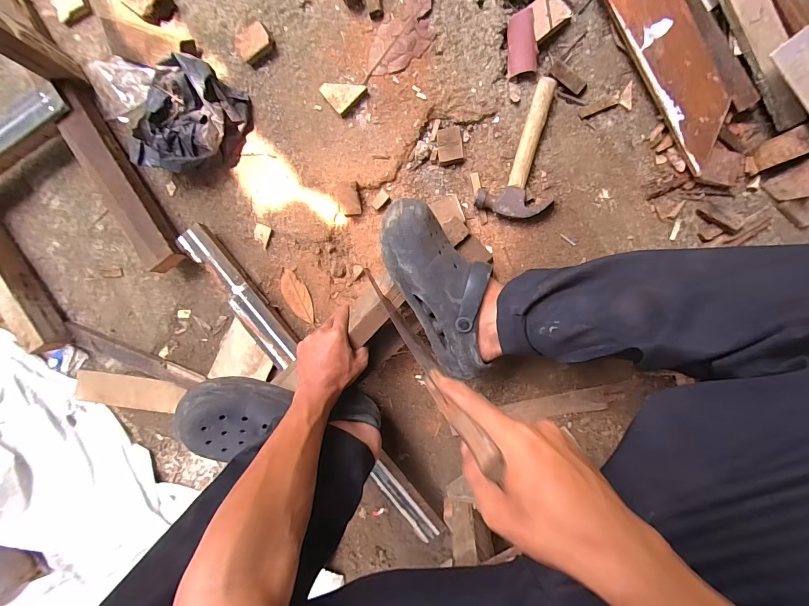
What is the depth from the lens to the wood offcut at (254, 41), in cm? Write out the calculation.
Opposite edges: (243, 28), (266, 60)
Actual span across the view ~ 6.8 cm
Span in the image = sqrt((266 - 243)**2 + (60 - 28)**2) = 39 px
Focal length ~ 370 px
Depth = focal length * actual span / span in the image = 370 * 6.8 / 39 = 64.5 cm
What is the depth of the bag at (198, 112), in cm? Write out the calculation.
Opposite edges: (132, 128), (251, 128)
Actual span across the view ~ 20.0 cm
Span in the image = 251 - 132 = 119 px
Depth = focal length * actual span / span in the image = 370 * 20.0 / 119 = 62.2 cm
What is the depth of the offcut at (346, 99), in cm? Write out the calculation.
Opposite edges: (319, 90), (367, 90)
Actual span across the view ~ 8.1 cm
Span in the image = 367 - 319 = 48 px
Depth = focal length * actual span / span in the image = 370 * 8.1 / 48 = 62.4 cm
